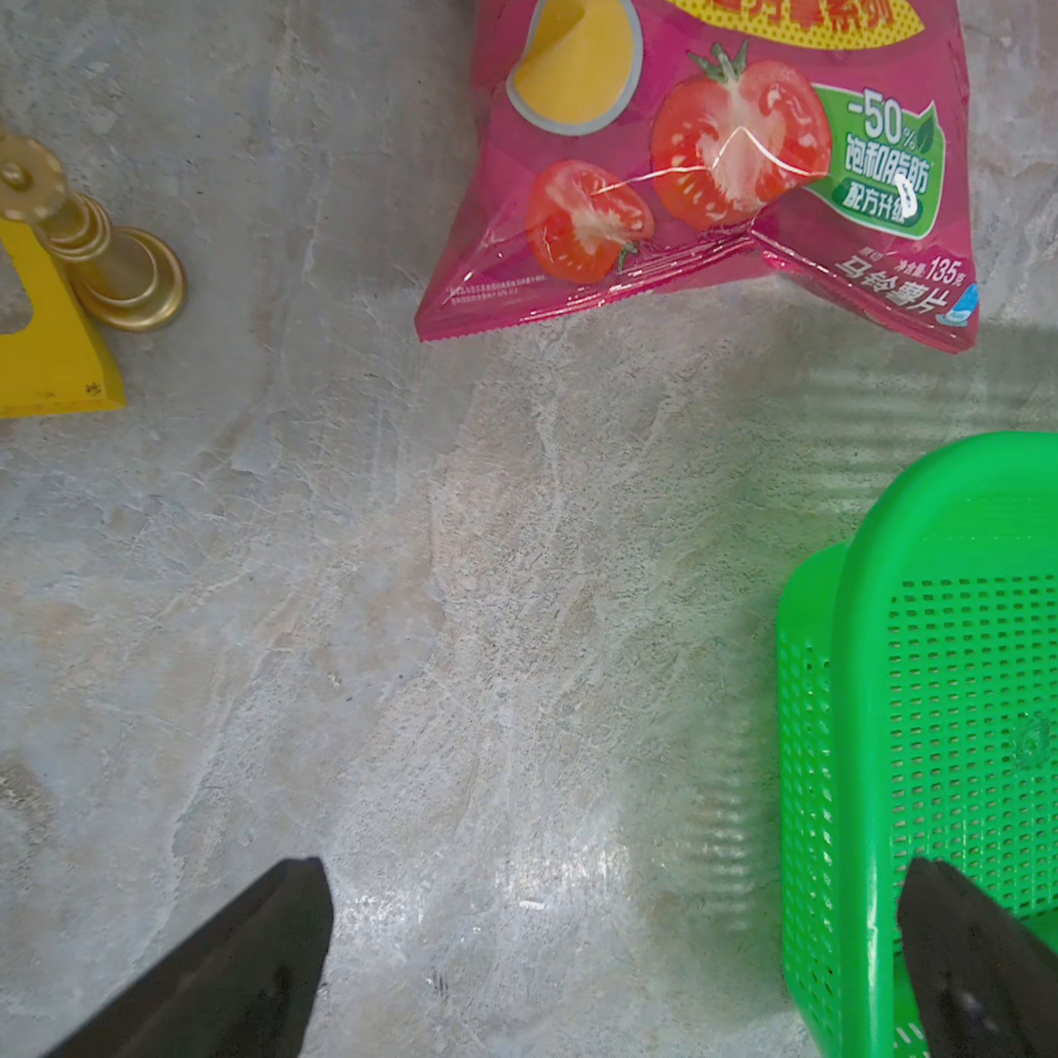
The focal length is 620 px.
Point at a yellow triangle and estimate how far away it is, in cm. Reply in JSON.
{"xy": [53, 382], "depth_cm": 18.6}
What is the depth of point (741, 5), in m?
0.174
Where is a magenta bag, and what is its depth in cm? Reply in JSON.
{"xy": [724, 101], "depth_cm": 17.3}
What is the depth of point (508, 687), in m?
0.240
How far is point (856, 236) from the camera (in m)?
0.201
